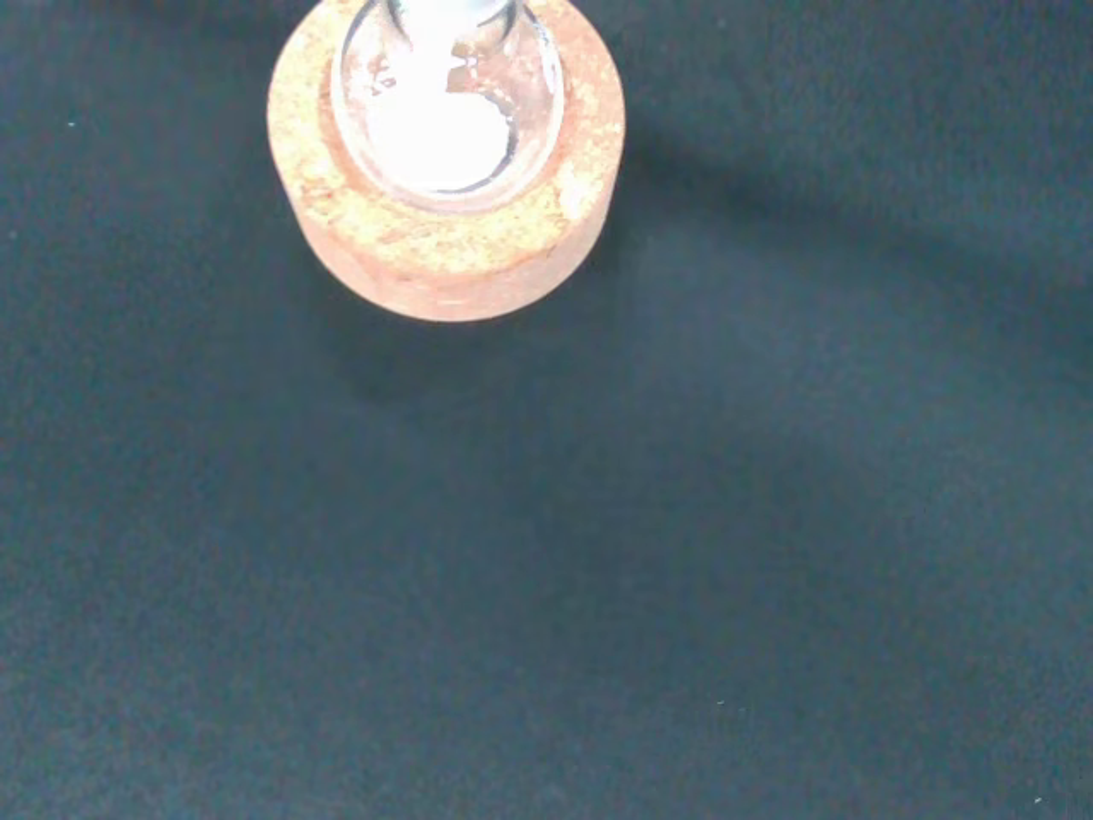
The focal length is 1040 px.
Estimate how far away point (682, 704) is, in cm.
23.0
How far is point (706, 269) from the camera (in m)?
0.258
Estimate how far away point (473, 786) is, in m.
0.222
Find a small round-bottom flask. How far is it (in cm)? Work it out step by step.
Pixel: (446, 86)
Edge pixels: (332, 106), (562, 106)
Size in pixels = 562 − 332 = 230 px
Actual size ≈ 4.9 cm
Distance = focal length × actual size ÷ size in pixels = 1040 × 4.9 ÷ 230 = 22.2 cm
